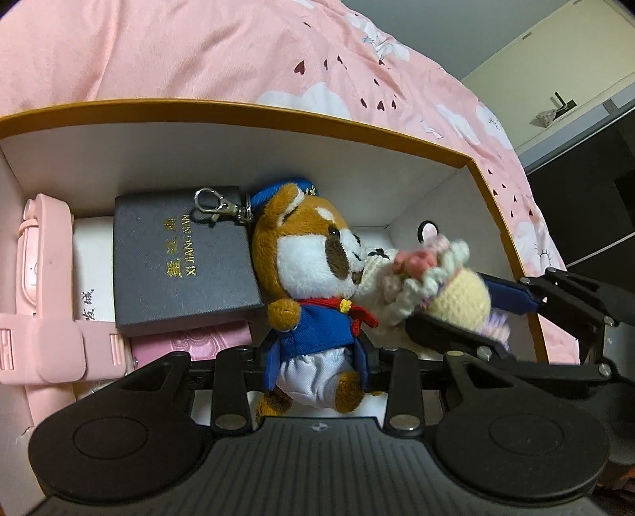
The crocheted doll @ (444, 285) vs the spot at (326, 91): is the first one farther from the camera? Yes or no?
No.
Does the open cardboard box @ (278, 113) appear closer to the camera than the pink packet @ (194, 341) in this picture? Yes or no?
Yes.
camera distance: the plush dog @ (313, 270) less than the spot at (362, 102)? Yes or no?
Yes.
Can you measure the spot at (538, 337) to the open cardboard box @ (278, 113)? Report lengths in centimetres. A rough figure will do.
21
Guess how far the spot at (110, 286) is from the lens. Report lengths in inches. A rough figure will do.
5
